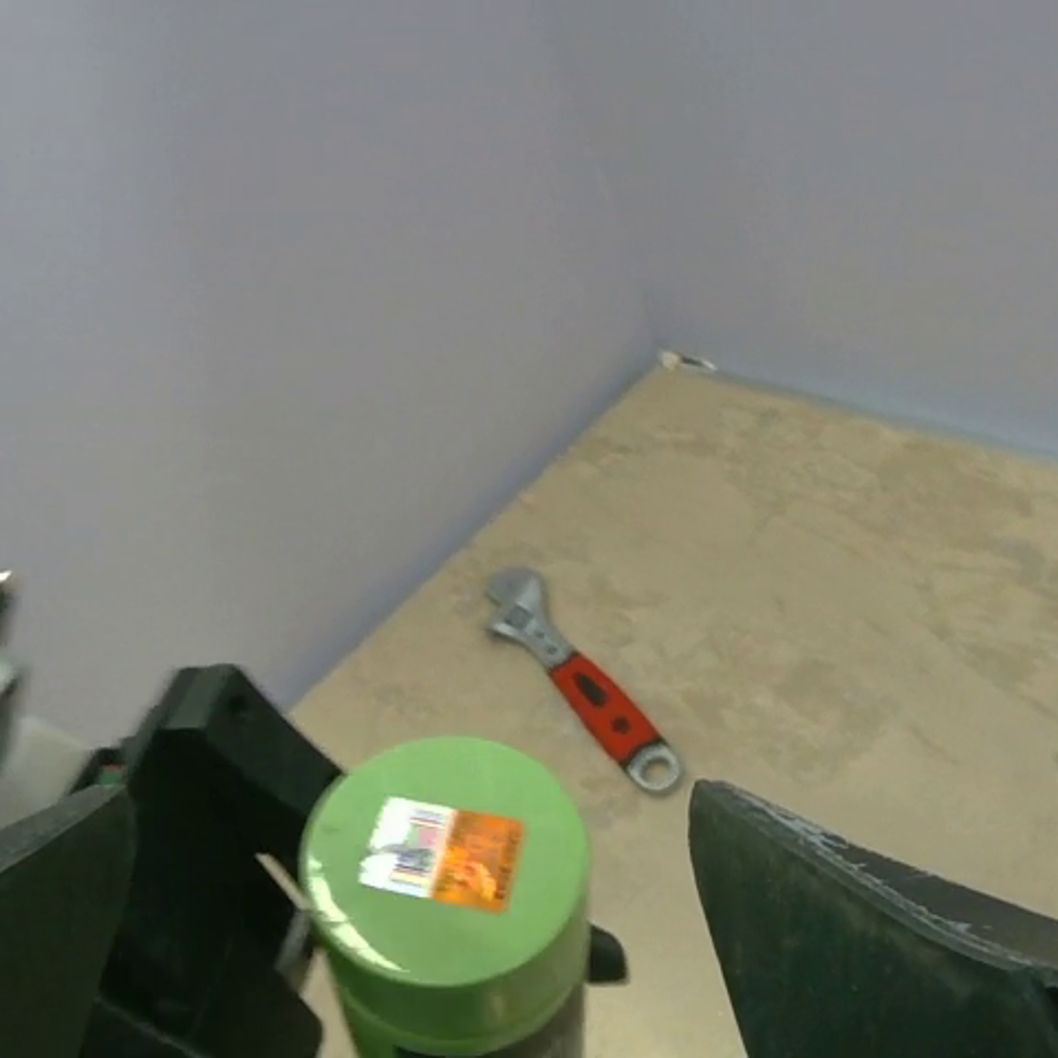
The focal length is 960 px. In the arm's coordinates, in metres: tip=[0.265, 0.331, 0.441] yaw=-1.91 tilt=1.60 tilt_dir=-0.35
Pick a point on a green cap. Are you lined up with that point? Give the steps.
Green cap: at (444, 865)
Spot straight below the gripper: (460, 849)
Offset right in the picture ≈ -0.003 m
Offset up in the picture ≈ -0.003 m
Picture right, in the arm's axes = (cos(yaw), sin(yaw)) = (cos(-1.91), sin(-1.91)) = (-0.333, -0.943)
Picture up, in the arm's axes = (-sin(yaw), cos(yaw)) = (0.943, -0.333)
Move = offset right × picture right + offset up × picture up = -0.003 × (-0.333, -0.943) + (-0.003) × (0.943, -0.333) = (-0.002, 0.004) m
Target = tip + move = (0.265, 0.331) + (-0.002, 0.004) = (0.263, 0.335) m
Length of the move = √((-0.002)² + 0.004²) = 0.004 m
Lined up (within 0.02 m)? 0.004 < 0.02, so yes
